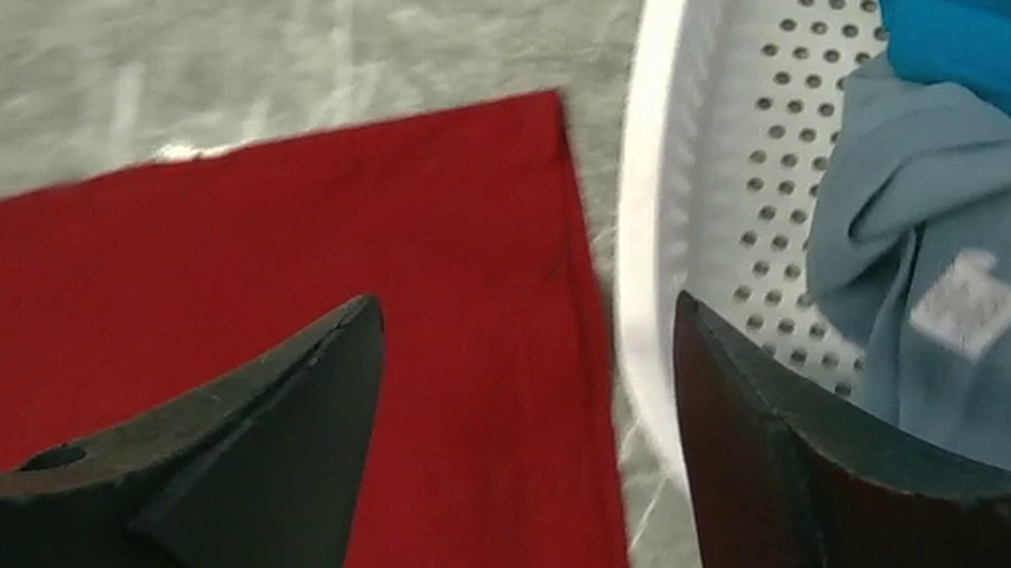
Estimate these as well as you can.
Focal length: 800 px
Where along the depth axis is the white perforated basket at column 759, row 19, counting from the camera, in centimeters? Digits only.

31.1

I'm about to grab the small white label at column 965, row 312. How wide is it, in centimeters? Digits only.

2.2

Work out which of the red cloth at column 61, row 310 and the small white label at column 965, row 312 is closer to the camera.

small white label

